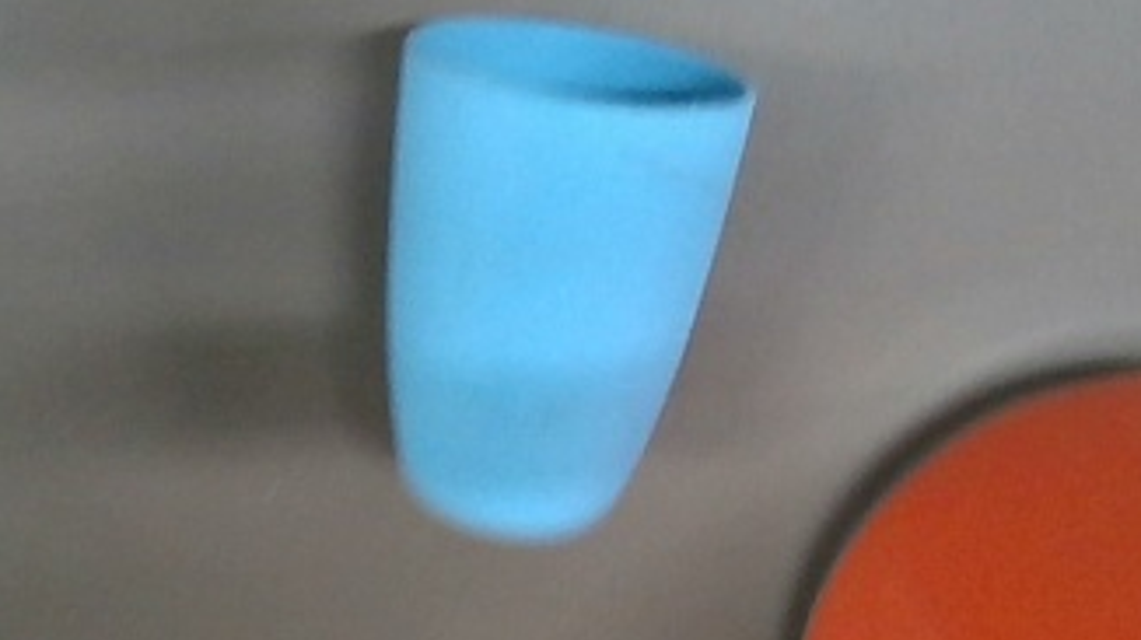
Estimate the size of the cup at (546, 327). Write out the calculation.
Real span ≈ 12.3 cm
Edges: (520, 541), (585, 24)
Span in pixels = sqrt((585 - 520)^2 + (541 - 24)^2) = 521 px
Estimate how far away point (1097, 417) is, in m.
0.328
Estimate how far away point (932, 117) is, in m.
0.337
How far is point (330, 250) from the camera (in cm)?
34.2
